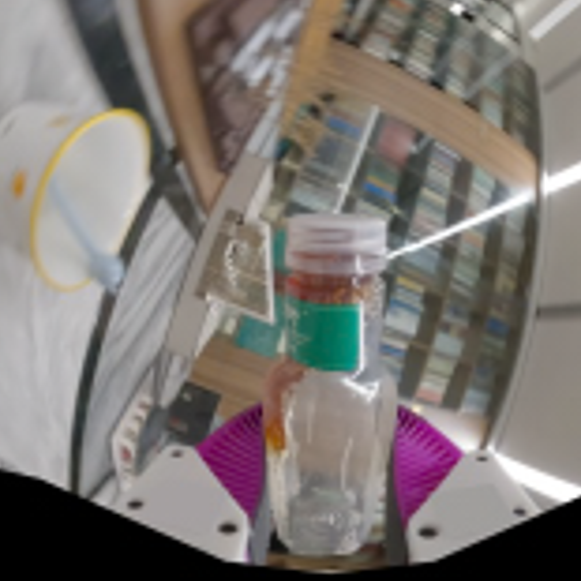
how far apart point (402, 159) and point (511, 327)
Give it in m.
1.88m
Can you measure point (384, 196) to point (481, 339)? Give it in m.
1.51m
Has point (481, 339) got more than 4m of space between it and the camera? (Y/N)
N
